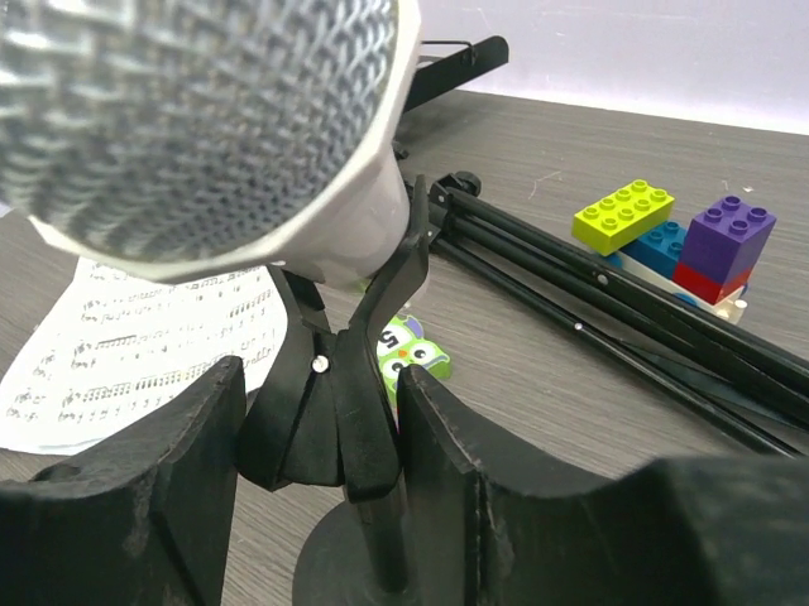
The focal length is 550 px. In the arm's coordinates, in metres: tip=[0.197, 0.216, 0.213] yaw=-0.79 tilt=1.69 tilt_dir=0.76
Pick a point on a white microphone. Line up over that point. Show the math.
White microphone: pixel (176, 125)
Where the gripper would land: (321, 376)
Gap right in the picture ≈ 0.002 m
Gap up in the picture ≈ -0.040 m (measured parallel to the ground, though from here the point appears above the landing spot)
Picture right, in the arm's axes = (cos(yaw), sin(yaw)) = (cos(-0.79), sin(-0.79)) = (0.704, -0.710)
Picture up, in the arm's axes = (-sin(yaw), cos(yaw)) = (0.710, 0.704)
Move = gap right × picture right + gap up × picture up = 0.002 × (0.704, -0.710) + (-0.040) × (0.710, 0.704) = (-0.027, -0.030) m
Goal = tip + move = (0.197, 0.216) + (-0.027, -0.030) = (0.170, 0.186) m
Length of the move = √((-0.027)² + (-0.030)²) = 0.040 m
Already lined up (within 0.02 m)? 0.040 ≥ 0.02, so no
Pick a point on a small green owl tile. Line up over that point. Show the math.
Small green owl tile: pixel (403, 347)
Where the gripper would land: (321, 376)
Gap right in the picture ≈ 0.023 m
Gap up in the picture ≈ 0.167 m
Picture right, in the arm's axes = (cos(yaw), sin(yaw)) = (cos(-0.79), sin(-0.79)) = (0.704, -0.710)
Picture up, in the arm's axes = (-sin(yaw), cos(yaw)) = (0.710, 0.704)
Move = gap right × picture right + gap up × picture up = 0.023 × (0.704, -0.710) + 0.167 × (0.710, 0.704) = (0.135, 0.101) m
Goal = tip + move = (0.197, 0.216) + (0.135, 0.101) = (0.332, 0.317) m
Length of the move = √(0.135² + 0.101²) = 0.169 m
Already lined up (within 0.02 m)? 0.169 ≥ 0.02, so no
